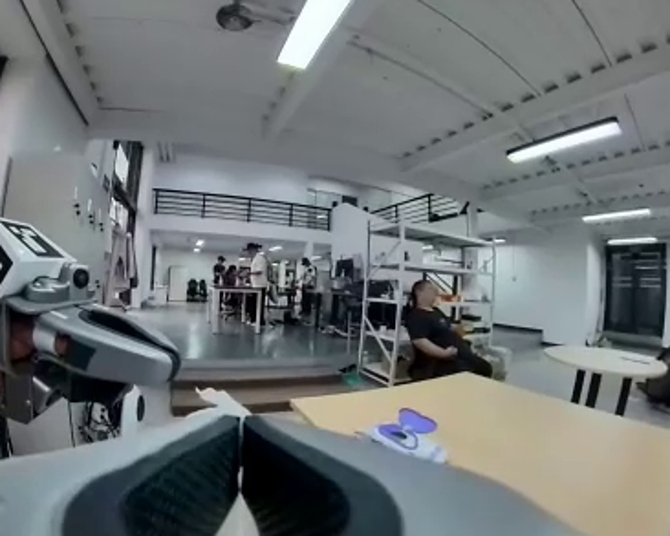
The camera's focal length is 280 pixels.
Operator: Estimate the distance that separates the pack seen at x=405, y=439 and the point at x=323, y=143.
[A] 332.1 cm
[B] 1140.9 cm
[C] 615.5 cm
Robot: A
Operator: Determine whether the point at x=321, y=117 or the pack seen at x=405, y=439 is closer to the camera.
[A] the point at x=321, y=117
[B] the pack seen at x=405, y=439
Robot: B
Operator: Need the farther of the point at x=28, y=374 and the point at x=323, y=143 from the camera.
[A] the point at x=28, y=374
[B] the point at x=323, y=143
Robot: B
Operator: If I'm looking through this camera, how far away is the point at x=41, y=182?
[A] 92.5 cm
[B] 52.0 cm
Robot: A
